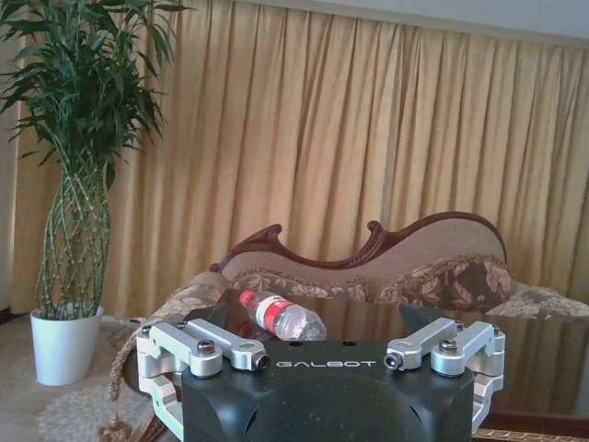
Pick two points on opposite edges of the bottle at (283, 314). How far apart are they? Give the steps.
Physical size ≈ 5.7 cm
Edge pixels: (274, 334), (289, 302)
Apparent size = √((289 - 274)² + (334 - 302)²) = 35 px
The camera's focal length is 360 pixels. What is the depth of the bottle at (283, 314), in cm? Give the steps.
Depth = focal length · physical size / apparent size = 360 · 5.7 / 35 = 58.6 cm
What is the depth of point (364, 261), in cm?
207.6
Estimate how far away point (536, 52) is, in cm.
261.0
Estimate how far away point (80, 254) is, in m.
1.961
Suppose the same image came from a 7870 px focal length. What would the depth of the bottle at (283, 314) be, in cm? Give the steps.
Depth = focal length · physical size / apparent size = 7870 · 5.7 / 35 = 1281.7 cm
